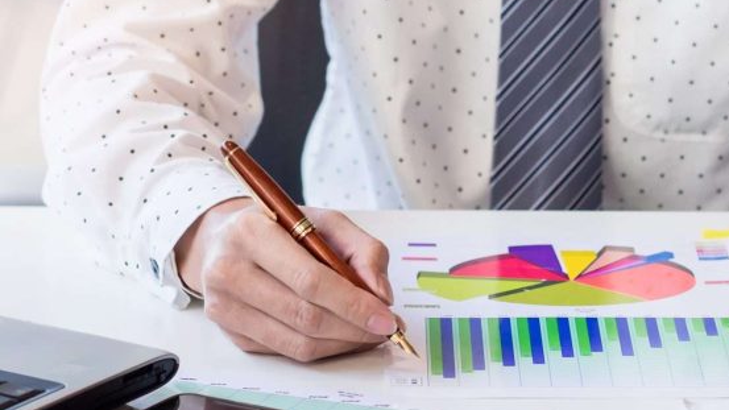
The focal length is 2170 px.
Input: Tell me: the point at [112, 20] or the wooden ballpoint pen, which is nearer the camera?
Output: The wooden ballpoint pen.
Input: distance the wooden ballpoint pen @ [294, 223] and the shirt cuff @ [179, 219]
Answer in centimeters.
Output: 8.4 cm.
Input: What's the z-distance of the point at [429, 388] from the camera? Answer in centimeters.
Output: 92.9 cm.
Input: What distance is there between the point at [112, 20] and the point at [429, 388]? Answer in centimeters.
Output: 34.2 cm.
